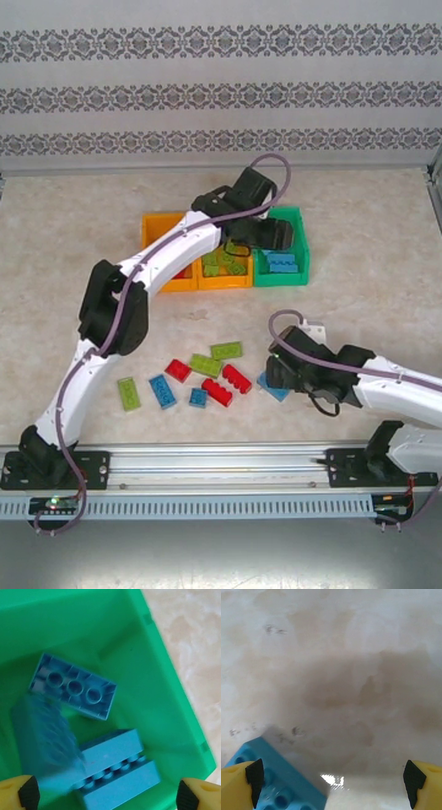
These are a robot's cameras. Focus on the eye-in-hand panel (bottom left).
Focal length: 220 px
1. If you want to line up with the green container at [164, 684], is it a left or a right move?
right
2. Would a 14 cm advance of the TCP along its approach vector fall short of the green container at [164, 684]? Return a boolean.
false
